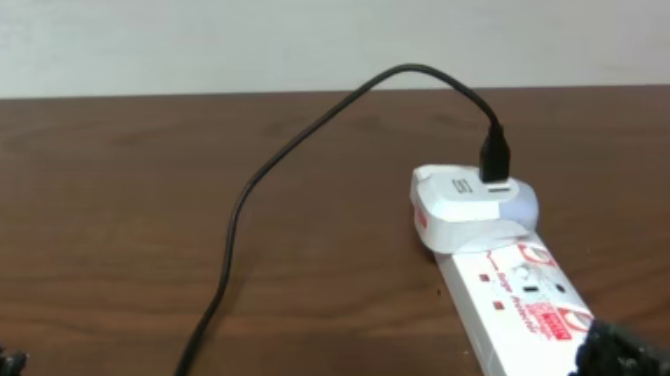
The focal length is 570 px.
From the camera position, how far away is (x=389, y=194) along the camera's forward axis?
0.46 m

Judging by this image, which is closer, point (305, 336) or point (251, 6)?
point (305, 336)

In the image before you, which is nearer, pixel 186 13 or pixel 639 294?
pixel 639 294

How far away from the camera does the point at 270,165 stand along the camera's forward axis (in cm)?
45.9

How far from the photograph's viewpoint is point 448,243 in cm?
35.2

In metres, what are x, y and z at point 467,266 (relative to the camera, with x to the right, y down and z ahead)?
(0.077, 0.046, 0.344)

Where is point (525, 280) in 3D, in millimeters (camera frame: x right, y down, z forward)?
(107, 53, 335)

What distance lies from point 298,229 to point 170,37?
28.6 centimetres

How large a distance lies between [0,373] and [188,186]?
1.222ft

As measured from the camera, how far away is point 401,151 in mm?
516

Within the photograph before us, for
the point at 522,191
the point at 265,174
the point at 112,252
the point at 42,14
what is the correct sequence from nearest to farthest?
the point at 522,191 → the point at 112,252 → the point at 265,174 → the point at 42,14

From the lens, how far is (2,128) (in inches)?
20.85

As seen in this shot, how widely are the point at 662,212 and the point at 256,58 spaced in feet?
1.28

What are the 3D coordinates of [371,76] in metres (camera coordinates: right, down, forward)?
(0.038, -0.122, 0.624)

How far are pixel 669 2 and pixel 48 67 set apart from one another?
2.136 feet

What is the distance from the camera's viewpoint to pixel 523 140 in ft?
1.78

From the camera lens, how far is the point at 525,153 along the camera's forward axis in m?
0.52

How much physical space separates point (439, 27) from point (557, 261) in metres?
0.30

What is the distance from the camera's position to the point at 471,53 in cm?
62.0

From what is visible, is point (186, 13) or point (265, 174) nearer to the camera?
point (265, 174)

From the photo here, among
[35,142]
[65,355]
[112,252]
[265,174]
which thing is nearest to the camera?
[65,355]

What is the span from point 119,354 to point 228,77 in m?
0.37

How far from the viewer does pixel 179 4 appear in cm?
55.6
